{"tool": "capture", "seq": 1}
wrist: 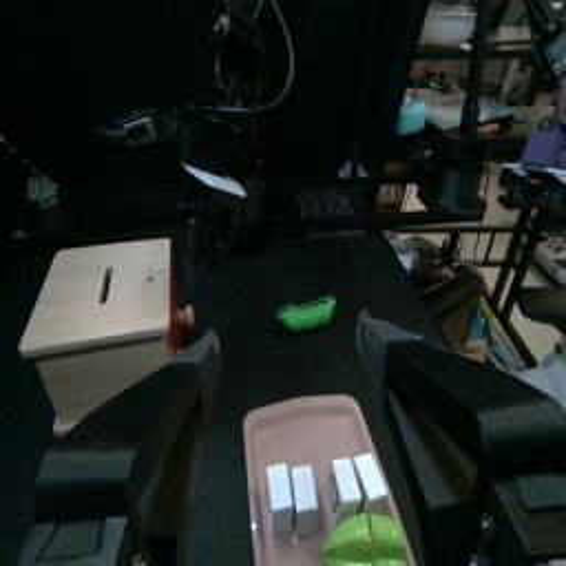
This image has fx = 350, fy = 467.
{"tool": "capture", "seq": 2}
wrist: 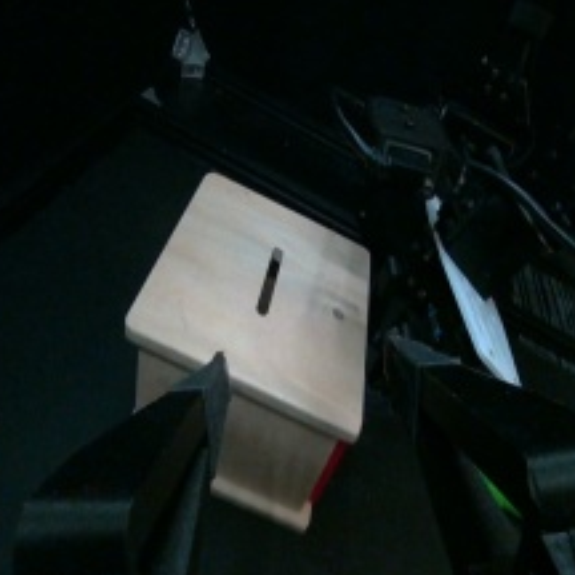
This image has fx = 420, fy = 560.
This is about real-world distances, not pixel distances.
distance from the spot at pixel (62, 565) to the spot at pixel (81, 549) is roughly 4mm
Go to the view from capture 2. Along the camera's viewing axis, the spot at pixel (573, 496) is 69mm out.
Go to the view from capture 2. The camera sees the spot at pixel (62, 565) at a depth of 69mm.
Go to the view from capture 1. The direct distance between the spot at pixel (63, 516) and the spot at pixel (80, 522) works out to 4mm.
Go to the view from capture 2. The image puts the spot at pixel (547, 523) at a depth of 69mm.
